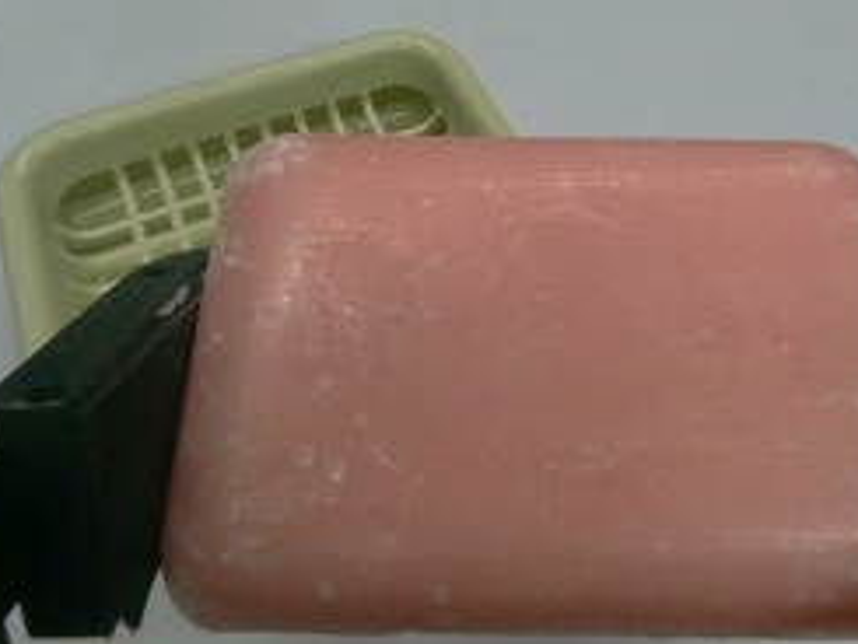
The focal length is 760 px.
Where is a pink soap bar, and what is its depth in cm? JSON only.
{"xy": [565, 411], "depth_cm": 7.0}
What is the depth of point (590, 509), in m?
0.07
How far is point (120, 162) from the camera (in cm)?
19.6
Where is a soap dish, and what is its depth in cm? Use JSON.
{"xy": [106, 190], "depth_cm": 19.8}
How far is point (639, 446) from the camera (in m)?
0.07
